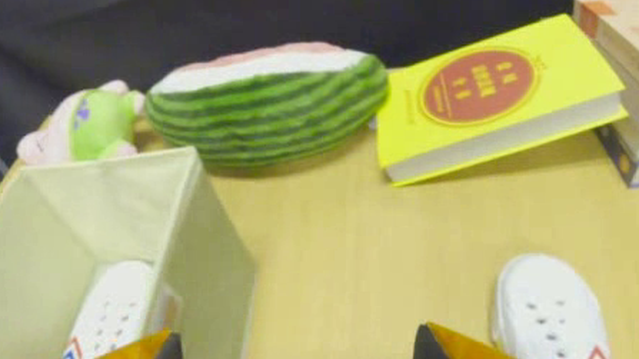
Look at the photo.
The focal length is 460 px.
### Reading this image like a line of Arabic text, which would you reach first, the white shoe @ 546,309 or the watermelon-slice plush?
The white shoe

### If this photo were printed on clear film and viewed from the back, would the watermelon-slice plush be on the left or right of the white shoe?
Right

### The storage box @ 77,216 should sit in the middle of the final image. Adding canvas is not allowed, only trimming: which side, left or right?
Right

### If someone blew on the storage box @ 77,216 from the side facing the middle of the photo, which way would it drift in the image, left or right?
Left

